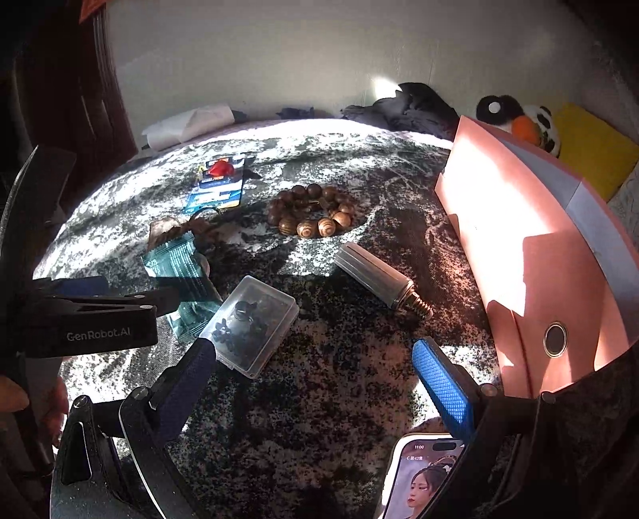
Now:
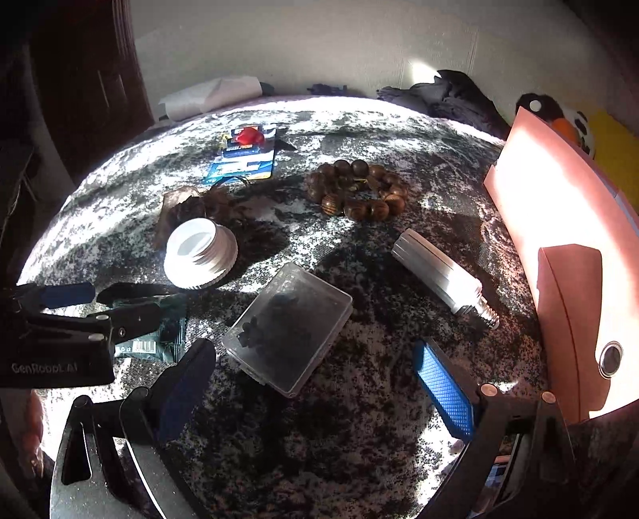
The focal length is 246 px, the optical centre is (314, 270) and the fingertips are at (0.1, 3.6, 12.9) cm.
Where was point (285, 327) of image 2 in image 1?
[247, 325]
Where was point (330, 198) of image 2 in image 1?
[285, 220]
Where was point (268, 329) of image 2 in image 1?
[234, 327]
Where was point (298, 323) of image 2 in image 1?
[257, 321]
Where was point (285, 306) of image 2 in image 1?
[247, 309]
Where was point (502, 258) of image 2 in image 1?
[445, 258]
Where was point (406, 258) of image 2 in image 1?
[347, 266]
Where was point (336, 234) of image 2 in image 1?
[290, 250]
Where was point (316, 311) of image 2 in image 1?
[268, 311]
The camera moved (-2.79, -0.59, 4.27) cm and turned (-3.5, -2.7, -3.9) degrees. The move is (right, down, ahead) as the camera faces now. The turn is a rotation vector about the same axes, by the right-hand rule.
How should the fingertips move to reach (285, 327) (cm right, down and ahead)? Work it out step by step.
In image 1: (247, 325)
Lens distortion: too large to triangulate
Estimated depth: about 12.9 cm
Right of the camera = (x - centre x) * depth / focal length = (285 - 314) * 12.9 / 246 = -1.5 cm
Down from the camera = (y - centre y) * depth / focal length = (327 - 270) * 12.9 / 246 = 3.0 cm
From the fingertips = (right, down, depth) - fingertips = (-1.5, 3.0, 12.9) - (0.1, 3.6, 12.9) = (-1.6, -0.6, 0.0) cm
Between the fingers? yes
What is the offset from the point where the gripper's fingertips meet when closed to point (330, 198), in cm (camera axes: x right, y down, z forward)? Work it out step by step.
In image 1: (285, 220)
Lens distortion: small
Corrected for the turn = (285, 220) rotated by (3.5, 2.7, 3.9) degrees = (300, 203)
Shift in x = 300 - 330 = -30 px
Pixels from centre = 300 - 314 = -14 px
Depth = (focal length * move right - pixels from centre * move ahead) / shift = (246 * (-2.79) - (-14) * 4.27) / (-30) = (-686.34 - (-59.78)) / (-30) = -626.56 / (-30) = 20.9 cm
Right of the camera: about 1.4 cm
Down from the camera: about -6.4 cm
From the fingertips = (right, down, depth) - fingertips = (1.4, -6.4, 20.9) - (0.1, 3.6, 12.9) = (1.3, -10.0, 8.0) cm
Between the fingers? no
